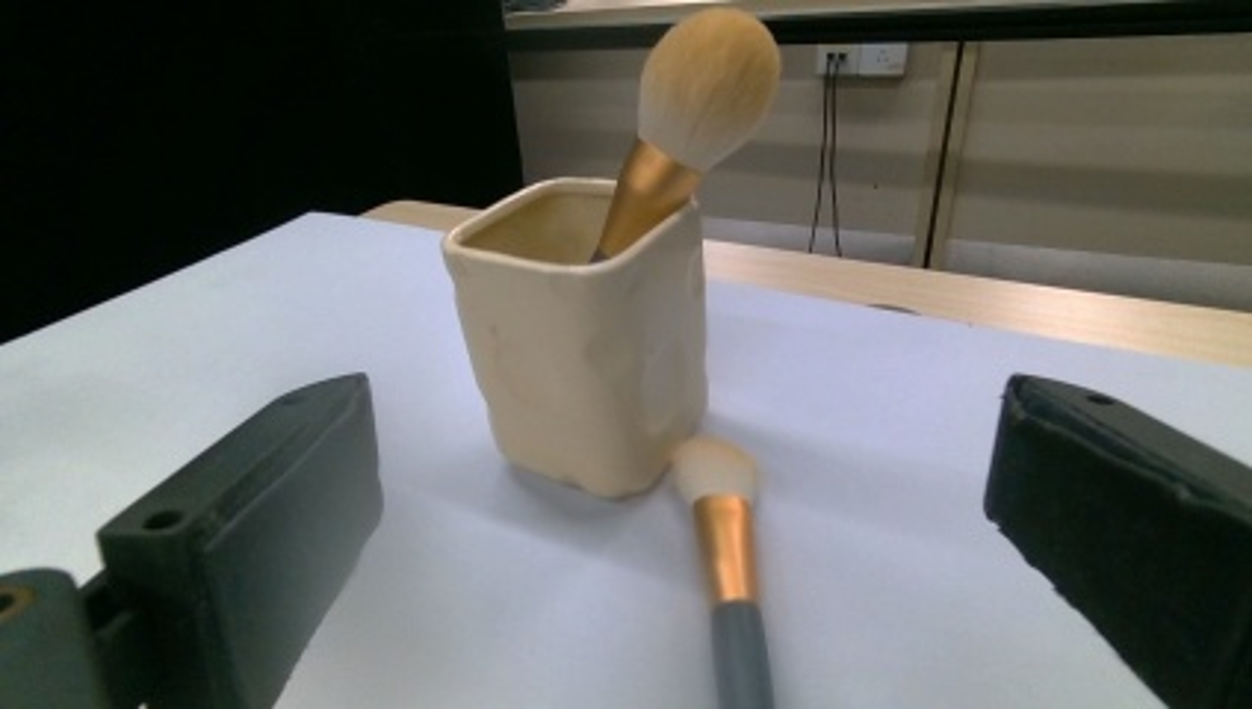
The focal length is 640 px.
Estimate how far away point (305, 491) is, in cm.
6.6
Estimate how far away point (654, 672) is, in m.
0.204
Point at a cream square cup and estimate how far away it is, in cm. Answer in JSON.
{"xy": [586, 332], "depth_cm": 21.7}
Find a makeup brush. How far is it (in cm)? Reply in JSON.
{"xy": [716, 468], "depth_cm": 25.2}
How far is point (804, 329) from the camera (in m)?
0.365
